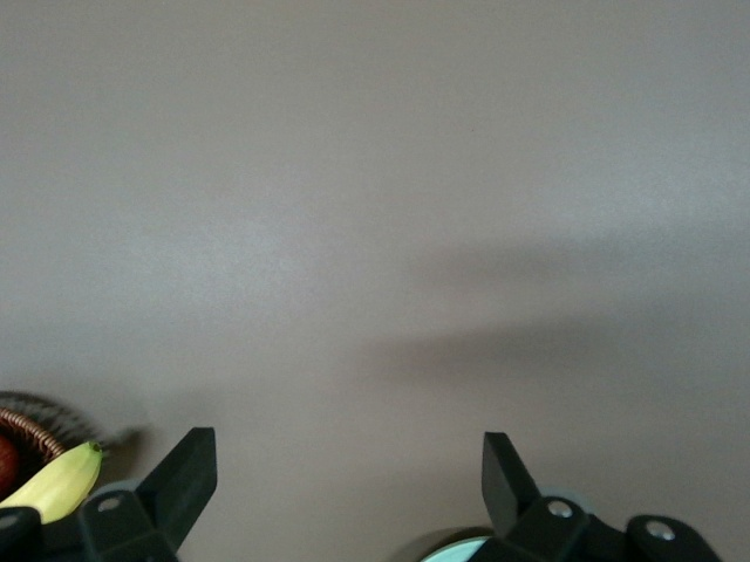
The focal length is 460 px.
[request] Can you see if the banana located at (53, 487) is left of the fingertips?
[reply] yes
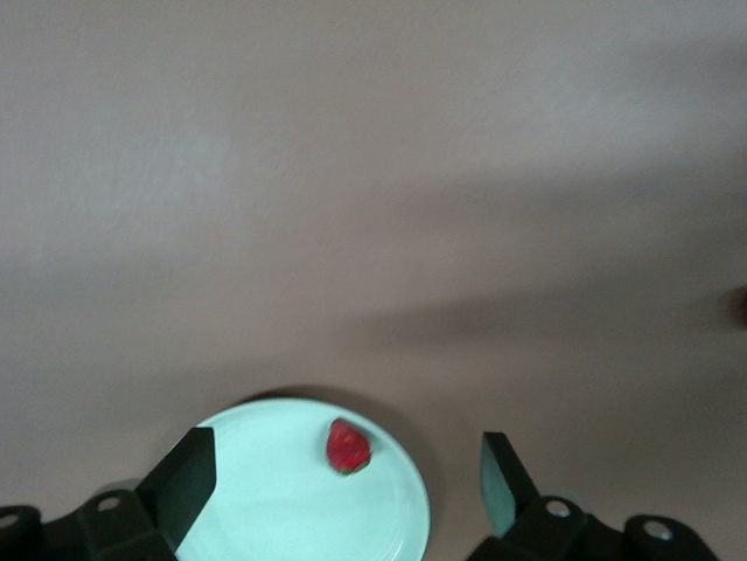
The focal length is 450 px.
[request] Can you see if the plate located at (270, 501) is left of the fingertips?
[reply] yes
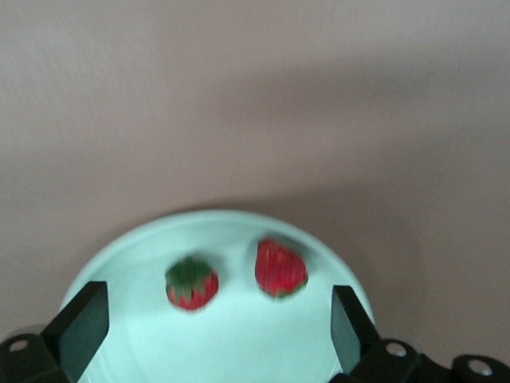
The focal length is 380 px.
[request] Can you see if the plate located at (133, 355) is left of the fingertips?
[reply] yes
